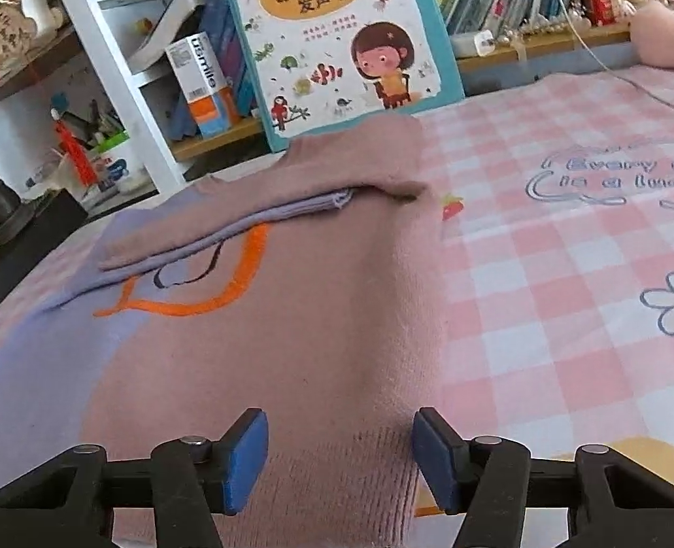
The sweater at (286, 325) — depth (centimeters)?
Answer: 23.7 centimeters
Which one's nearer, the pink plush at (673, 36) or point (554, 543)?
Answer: Point (554, 543)
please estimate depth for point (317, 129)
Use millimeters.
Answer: 575 millimeters
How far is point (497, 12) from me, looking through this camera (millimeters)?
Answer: 541 millimeters
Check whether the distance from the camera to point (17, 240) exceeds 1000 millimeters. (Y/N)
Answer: N
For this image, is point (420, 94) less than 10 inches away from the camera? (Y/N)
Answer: N
